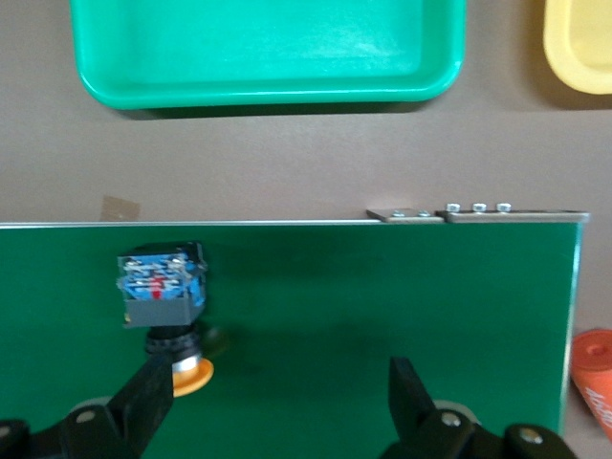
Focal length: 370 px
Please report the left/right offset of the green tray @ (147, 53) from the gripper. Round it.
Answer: left 0.10 m
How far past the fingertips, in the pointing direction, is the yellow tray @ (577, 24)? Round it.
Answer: 0.10 m
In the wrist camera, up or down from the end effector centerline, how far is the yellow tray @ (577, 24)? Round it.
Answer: up 0.19 m
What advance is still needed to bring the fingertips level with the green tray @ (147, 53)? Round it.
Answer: 0.12 m
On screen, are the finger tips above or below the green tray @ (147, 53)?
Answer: below
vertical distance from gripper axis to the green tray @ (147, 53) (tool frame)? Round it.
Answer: up 0.17 m
